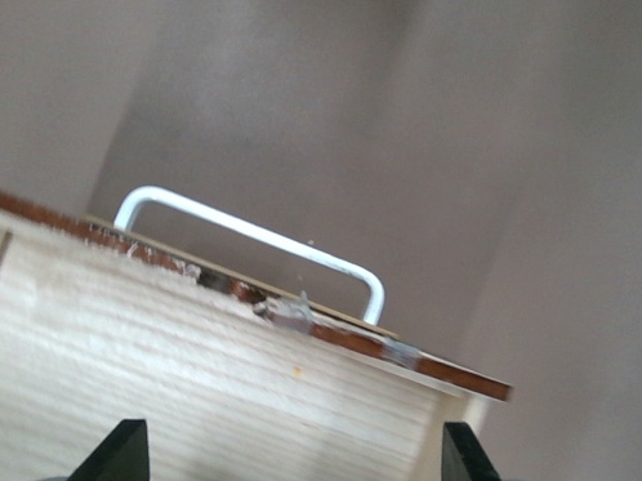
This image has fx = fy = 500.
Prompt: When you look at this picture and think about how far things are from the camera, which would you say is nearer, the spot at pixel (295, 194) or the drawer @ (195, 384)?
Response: The drawer @ (195, 384)

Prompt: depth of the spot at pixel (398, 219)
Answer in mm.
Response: About 448 mm

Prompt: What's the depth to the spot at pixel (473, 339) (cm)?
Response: About 45.5 cm

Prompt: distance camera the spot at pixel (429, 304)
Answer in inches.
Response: About 17.8 in

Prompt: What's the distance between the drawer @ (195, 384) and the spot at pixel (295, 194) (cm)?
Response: About 19.3 cm

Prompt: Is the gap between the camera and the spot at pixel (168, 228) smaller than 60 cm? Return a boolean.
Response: True

